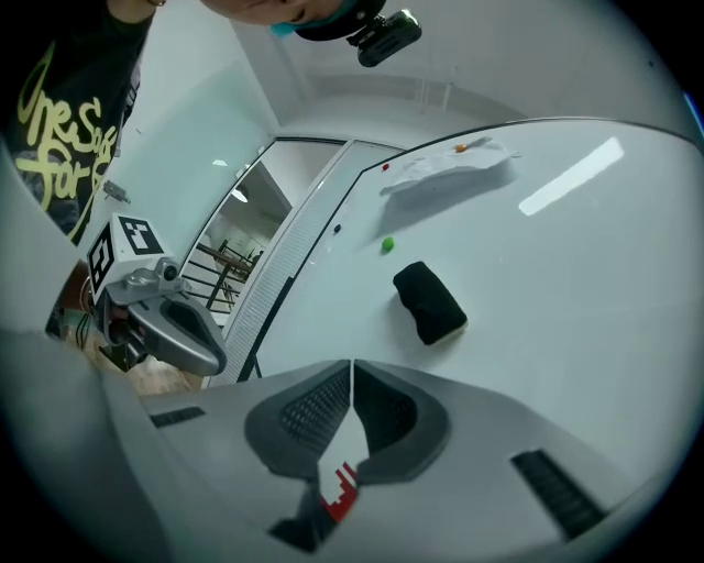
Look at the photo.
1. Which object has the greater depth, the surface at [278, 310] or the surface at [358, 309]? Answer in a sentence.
Ranking the surface at [278, 310] and the surface at [358, 309] by depth, the farther comes out as the surface at [278, 310].
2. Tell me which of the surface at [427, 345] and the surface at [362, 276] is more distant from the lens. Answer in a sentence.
Ranking the surface at [427, 345] and the surface at [362, 276] by depth, the farther comes out as the surface at [362, 276].
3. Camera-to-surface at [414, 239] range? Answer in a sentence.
Seen from the camera, the surface at [414, 239] lies at a depth of 0.277 m.
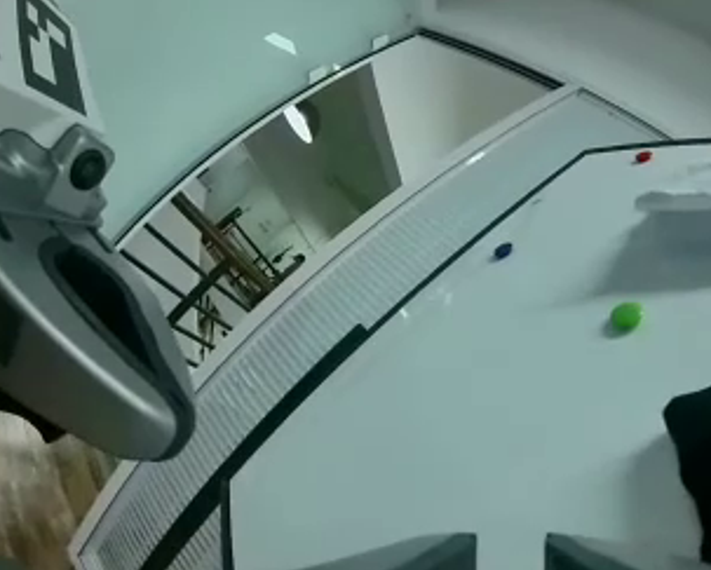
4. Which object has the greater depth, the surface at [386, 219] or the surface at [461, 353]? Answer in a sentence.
Ranking the surface at [386, 219] and the surface at [461, 353] by depth, the farther comes out as the surface at [386, 219].
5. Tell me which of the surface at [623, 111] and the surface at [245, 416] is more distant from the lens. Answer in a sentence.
Ranking the surface at [623, 111] and the surface at [245, 416] by depth, the farther comes out as the surface at [623, 111].
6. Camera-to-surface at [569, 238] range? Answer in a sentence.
Seen from the camera, the surface at [569, 238] lies at a depth of 0.368 m.
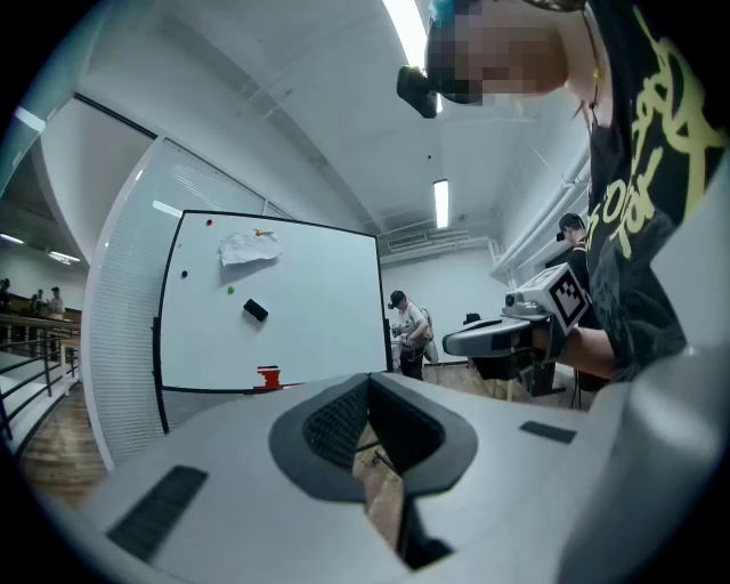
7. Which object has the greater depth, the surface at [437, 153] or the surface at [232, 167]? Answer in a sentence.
Ranking the surface at [437, 153] and the surface at [232, 167] by depth, the farther comes out as the surface at [437, 153].
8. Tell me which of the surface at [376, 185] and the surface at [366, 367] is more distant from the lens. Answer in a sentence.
Ranking the surface at [376, 185] and the surface at [366, 367] by depth, the farther comes out as the surface at [376, 185].
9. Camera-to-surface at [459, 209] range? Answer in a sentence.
Seen from the camera, the surface at [459, 209] lies at a depth of 3.008 m.
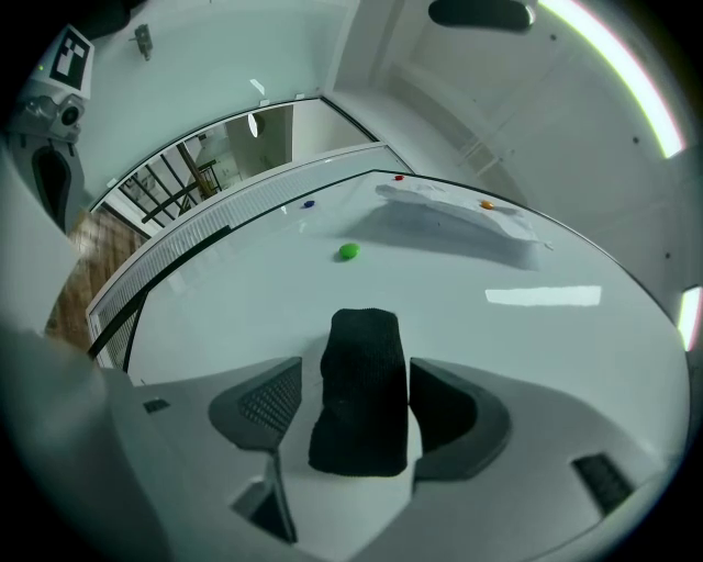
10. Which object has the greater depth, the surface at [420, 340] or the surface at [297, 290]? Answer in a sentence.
Ranking the surface at [420, 340] and the surface at [297, 290] by depth, the farther comes out as the surface at [297, 290].
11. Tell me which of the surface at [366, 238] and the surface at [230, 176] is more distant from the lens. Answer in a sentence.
Ranking the surface at [366, 238] and the surface at [230, 176] by depth, the farther comes out as the surface at [230, 176].
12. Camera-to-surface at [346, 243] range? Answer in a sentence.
Seen from the camera, the surface at [346, 243] lies at a depth of 0.242 m.
